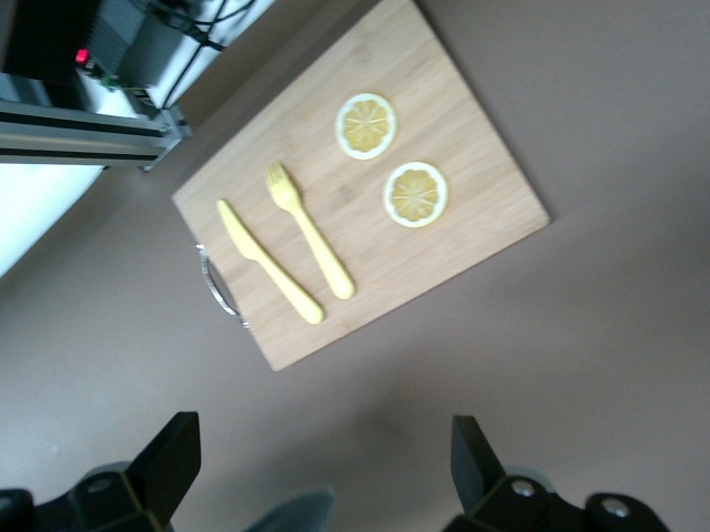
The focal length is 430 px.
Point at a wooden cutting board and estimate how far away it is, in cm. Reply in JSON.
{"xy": [391, 55], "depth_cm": 38.1}
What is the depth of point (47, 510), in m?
0.10
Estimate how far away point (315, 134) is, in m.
0.42
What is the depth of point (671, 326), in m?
0.35
